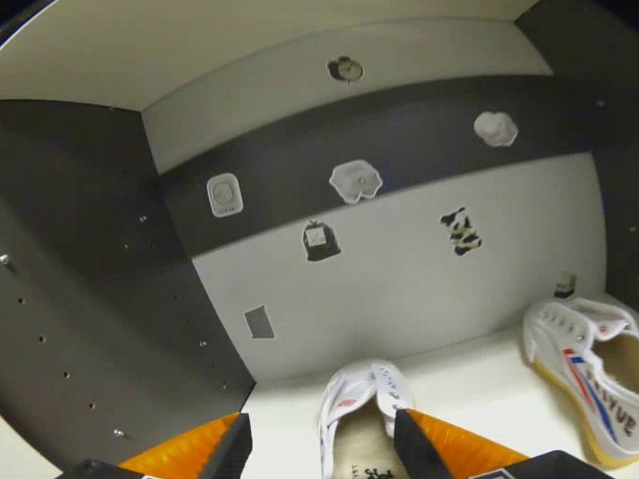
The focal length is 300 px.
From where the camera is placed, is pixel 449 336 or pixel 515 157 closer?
pixel 515 157

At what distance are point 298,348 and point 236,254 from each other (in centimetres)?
14.6

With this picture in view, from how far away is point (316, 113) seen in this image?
26.9 centimetres

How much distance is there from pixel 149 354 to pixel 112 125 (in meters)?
0.27

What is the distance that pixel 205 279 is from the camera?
0.33m

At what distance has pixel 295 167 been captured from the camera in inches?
11.18

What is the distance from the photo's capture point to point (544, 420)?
0.14 m

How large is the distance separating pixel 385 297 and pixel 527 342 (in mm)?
163

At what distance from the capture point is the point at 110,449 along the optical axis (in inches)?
4.62

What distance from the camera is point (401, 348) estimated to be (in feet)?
1.03

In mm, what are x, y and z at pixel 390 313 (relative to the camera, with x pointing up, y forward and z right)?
(-90, 306, 77)

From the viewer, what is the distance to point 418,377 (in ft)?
0.89

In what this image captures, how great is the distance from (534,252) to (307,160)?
10.50 inches

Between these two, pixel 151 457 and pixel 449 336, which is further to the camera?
pixel 449 336

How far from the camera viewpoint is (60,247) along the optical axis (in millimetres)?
160

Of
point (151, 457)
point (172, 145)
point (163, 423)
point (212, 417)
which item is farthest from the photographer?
point (172, 145)

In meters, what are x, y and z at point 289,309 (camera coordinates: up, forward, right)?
(-0.088, 0.320, -0.033)

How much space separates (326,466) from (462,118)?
349 millimetres

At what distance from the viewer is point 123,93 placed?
24.2 cm

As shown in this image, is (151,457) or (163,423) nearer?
(151,457)

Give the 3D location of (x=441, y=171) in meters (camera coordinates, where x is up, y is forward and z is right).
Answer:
(0.077, 0.267, 0.117)

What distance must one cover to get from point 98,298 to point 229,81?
10.60 inches

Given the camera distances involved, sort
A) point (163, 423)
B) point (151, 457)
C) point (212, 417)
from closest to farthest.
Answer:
point (151, 457) → point (163, 423) → point (212, 417)
